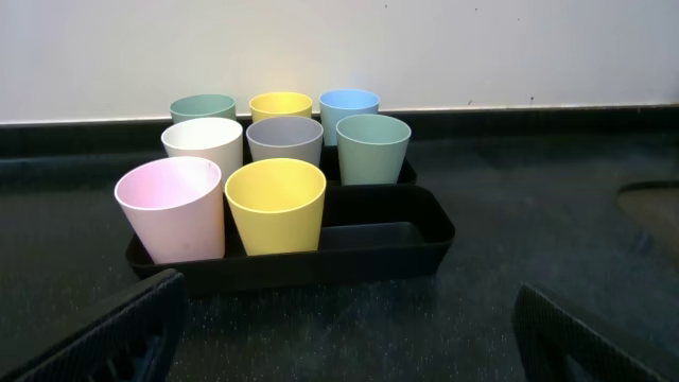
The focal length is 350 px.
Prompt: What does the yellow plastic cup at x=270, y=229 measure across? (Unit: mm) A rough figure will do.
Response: 67 mm

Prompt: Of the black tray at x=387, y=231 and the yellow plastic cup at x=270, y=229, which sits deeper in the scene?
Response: the black tray

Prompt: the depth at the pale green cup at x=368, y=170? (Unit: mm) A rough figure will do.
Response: 359 mm

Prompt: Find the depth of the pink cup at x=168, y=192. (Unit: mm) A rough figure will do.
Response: 294 mm

